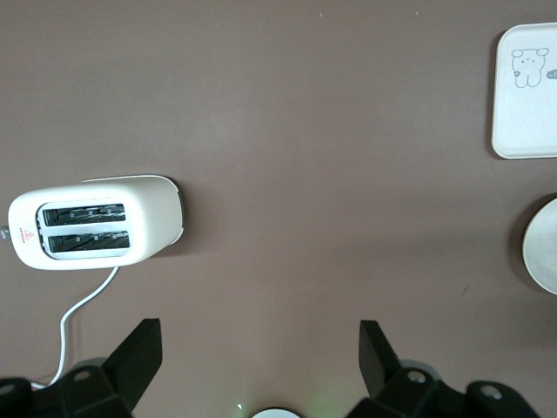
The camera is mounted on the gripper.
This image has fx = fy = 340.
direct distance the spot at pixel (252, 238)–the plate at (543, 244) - 54.2 cm
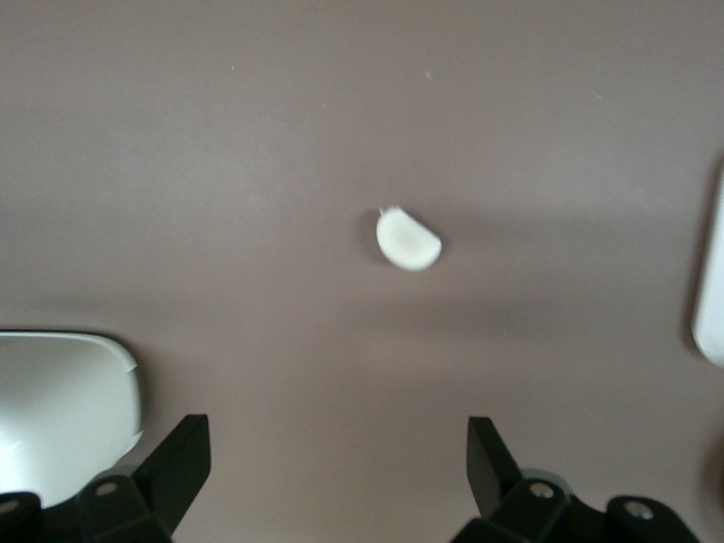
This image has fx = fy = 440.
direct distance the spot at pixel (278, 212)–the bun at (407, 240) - 12.9 cm
